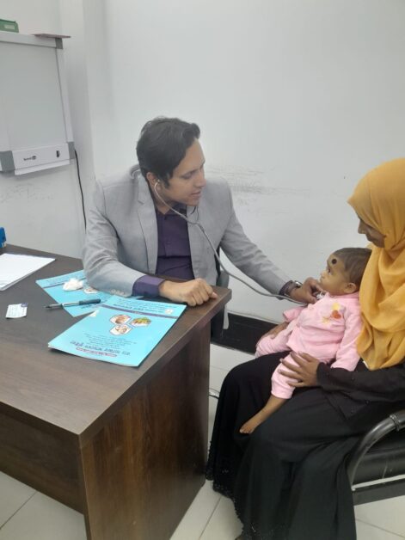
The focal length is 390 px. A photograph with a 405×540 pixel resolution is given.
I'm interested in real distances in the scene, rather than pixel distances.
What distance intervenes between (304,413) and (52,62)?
2202mm

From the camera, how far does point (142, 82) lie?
229cm

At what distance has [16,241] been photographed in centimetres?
229

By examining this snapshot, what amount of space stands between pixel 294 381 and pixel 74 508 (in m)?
0.86

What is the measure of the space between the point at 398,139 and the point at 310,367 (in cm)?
122

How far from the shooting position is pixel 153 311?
1086mm

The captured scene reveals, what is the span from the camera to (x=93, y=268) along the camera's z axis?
49.7 inches

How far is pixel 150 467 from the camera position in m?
1.09

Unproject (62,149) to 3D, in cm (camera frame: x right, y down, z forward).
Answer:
(-85, -73, 236)

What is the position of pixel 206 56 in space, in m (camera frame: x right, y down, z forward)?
(0.02, -1.13, 2.06)

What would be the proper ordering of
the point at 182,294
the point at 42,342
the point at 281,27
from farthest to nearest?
the point at 281,27, the point at 182,294, the point at 42,342

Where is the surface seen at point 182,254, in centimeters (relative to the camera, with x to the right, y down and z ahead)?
(-8, -6, 152)

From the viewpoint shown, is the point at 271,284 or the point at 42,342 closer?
the point at 42,342

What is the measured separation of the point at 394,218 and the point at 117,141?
77.2 inches

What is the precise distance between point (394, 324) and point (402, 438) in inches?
12.1

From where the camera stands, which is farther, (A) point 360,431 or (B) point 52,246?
(B) point 52,246

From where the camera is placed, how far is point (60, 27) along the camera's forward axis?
7.53ft

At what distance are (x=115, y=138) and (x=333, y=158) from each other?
1.36 m

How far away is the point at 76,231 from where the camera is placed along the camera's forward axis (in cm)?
270

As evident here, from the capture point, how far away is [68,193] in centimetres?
257

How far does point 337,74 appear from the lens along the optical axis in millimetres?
1799

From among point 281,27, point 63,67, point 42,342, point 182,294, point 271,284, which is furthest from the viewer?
point 63,67
